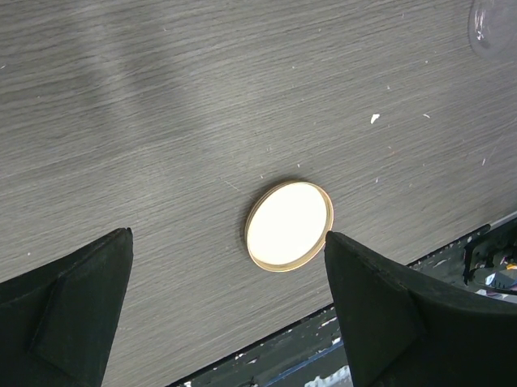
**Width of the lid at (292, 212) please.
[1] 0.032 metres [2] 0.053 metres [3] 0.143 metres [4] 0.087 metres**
[4]

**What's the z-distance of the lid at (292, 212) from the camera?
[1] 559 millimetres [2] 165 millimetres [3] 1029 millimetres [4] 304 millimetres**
[4]

